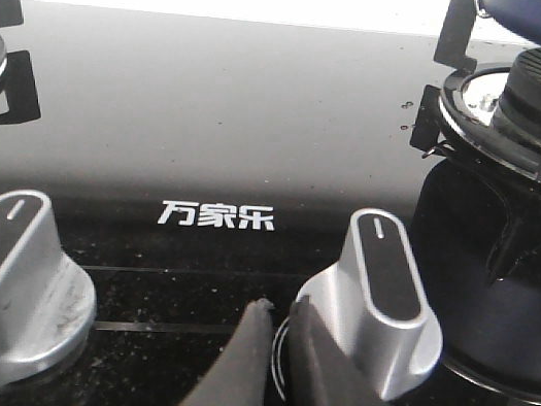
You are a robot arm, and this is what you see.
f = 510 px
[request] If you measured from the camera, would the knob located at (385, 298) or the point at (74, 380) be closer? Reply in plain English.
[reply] The knob located at (385, 298) is nearer the lens.
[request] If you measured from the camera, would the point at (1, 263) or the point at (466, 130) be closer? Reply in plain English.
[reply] The point at (1, 263) is nearer the lens.
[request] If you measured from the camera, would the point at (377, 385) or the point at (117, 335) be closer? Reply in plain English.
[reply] The point at (377, 385) is nearer the lens.
